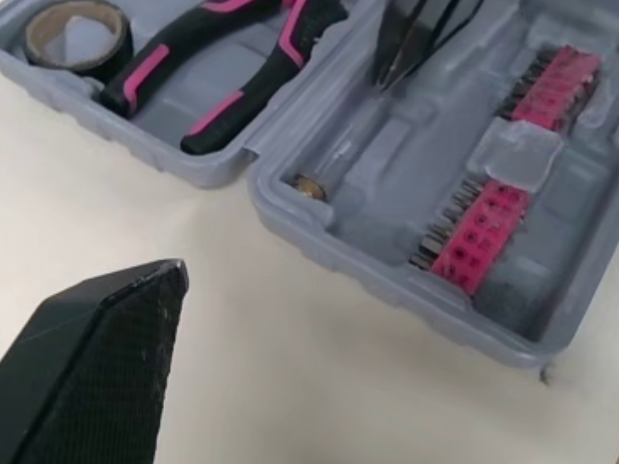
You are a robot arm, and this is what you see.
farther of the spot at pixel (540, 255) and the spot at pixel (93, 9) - the spot at pixel (93, 9)
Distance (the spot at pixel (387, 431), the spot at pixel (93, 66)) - 18 centimeters
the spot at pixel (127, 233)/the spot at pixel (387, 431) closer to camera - the spot at pixel (387, 431)
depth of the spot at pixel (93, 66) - 26 centimeters
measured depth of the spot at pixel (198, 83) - 26 centimeters
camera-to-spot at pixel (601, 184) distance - 24 centimeters
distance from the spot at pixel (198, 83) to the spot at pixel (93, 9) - 6 centimeters
